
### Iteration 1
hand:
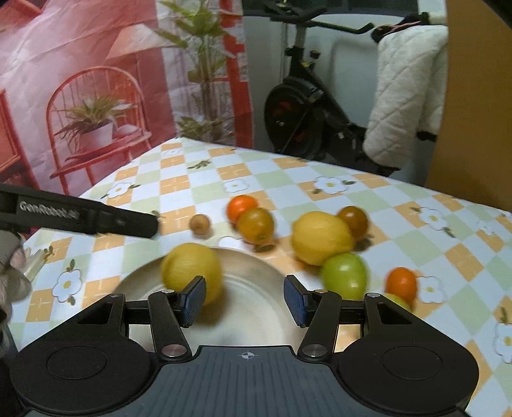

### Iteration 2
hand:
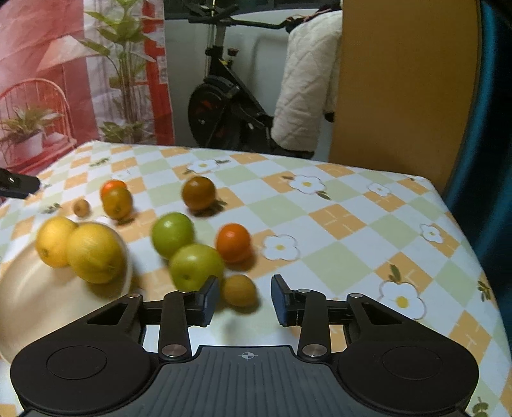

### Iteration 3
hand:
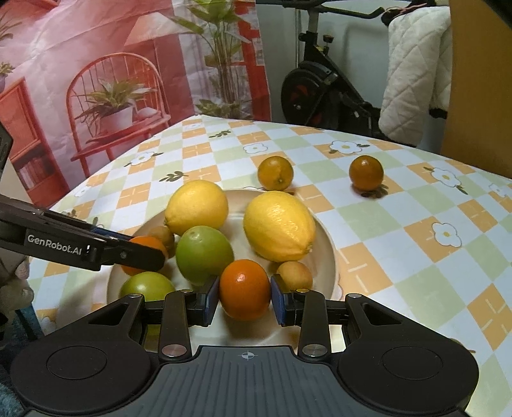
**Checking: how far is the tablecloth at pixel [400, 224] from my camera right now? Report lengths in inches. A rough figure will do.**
9 inches

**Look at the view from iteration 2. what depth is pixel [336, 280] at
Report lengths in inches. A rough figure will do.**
8 inches

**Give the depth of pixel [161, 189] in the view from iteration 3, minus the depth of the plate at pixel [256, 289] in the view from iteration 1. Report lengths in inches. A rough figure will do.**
5 inches

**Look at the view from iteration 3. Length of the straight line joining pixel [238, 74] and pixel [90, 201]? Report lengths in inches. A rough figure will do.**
36 inches

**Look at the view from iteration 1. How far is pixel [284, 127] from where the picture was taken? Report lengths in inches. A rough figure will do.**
50 inches

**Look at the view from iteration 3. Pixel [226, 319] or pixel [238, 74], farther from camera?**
pixel [238, 74]

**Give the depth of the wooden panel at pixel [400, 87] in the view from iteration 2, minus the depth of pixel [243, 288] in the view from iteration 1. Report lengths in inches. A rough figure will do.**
5 inches

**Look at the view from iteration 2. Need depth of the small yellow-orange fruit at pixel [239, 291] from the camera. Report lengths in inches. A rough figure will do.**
7 inches

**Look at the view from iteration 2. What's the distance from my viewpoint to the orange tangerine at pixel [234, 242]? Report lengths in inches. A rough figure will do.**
9 inches

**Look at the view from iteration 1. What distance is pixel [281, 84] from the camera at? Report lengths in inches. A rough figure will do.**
45 inches

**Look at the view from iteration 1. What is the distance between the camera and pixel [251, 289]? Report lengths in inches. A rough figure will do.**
9 inches

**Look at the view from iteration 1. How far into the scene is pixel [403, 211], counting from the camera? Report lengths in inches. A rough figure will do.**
12 inches

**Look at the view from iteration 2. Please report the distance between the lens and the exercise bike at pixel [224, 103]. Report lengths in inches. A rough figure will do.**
43 inches

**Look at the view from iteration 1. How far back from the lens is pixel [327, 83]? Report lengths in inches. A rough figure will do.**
47 inches

